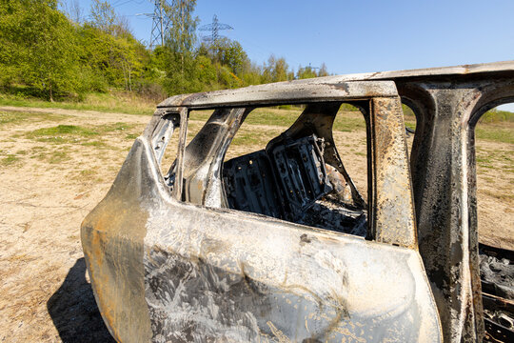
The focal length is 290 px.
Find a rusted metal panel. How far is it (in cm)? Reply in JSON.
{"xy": [391, 176], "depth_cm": 86.0}
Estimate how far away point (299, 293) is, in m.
0.818
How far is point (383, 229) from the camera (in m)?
0.845
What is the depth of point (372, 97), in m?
0.886
